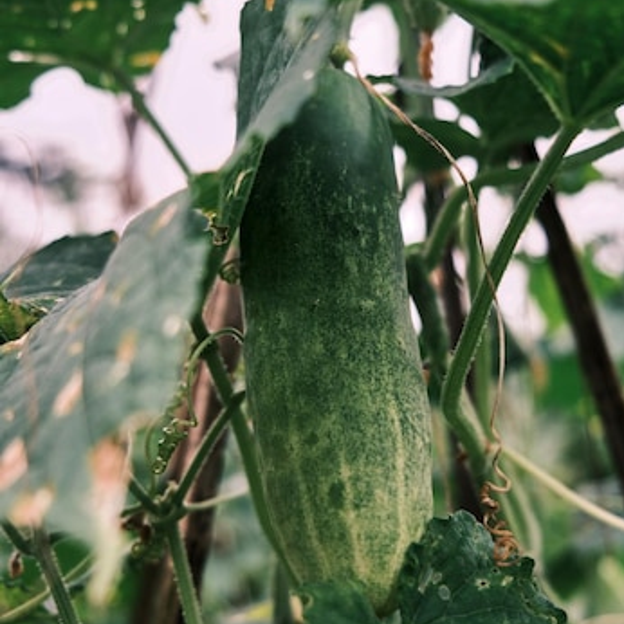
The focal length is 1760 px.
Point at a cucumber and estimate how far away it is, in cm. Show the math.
Position in the image: (332, 347)
Opposite edges: (321, 71), (381, 612)
Size in the image = sqrt((381 - 321)^2 + (612 - 71)^2) = 544 px
Physical size ≈ 17.6 cm
Distance = focal length * physical size / size in the image = 1760 * 17.6 / 544 = 56.9 cm
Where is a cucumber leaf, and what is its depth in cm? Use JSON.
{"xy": [271, 83], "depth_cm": 53.9}
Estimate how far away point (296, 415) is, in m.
0.56
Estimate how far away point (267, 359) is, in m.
0.57
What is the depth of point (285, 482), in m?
0.56
